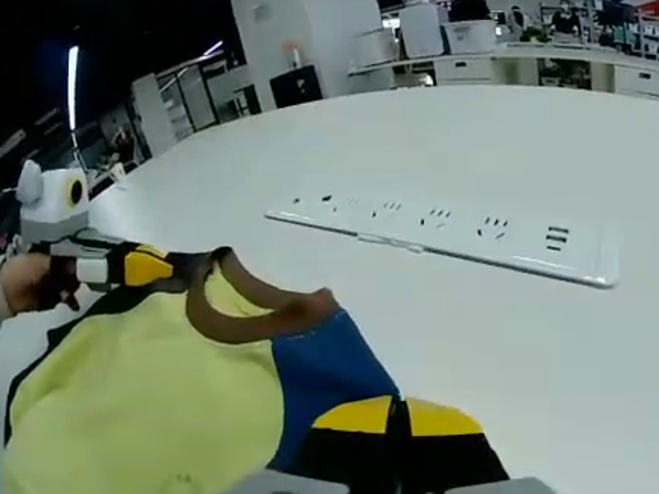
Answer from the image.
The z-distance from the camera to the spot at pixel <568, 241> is 15.3 centimetres.
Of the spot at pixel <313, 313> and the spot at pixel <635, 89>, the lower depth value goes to the spot at pixel <313, 313>.
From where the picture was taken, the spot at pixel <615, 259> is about 12.7 centimetres away.
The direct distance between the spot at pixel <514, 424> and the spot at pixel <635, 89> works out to 201.4 centimetres.
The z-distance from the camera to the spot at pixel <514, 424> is 9.1 centimetres.
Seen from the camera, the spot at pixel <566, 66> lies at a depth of 282.2 centimetres.
